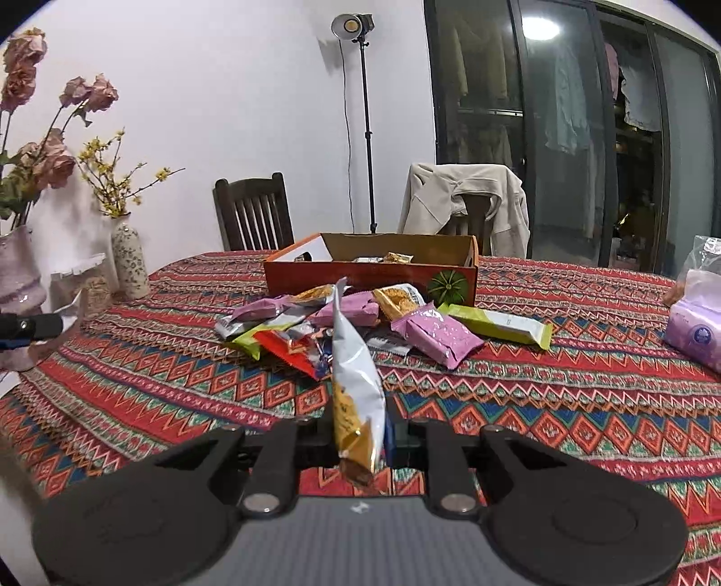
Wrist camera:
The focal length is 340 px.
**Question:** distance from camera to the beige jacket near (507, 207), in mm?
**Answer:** 1213 mm.

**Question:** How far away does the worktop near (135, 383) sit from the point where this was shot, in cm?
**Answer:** 33.7 cm.

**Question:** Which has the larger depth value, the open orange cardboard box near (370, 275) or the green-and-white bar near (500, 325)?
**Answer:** The open orange cardboard box.

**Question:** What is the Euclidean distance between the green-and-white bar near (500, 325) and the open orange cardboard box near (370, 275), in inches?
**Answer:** 7.6 in.

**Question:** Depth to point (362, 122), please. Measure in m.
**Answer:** 1.702 m.

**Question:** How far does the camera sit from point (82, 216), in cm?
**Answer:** 54.9 cm.

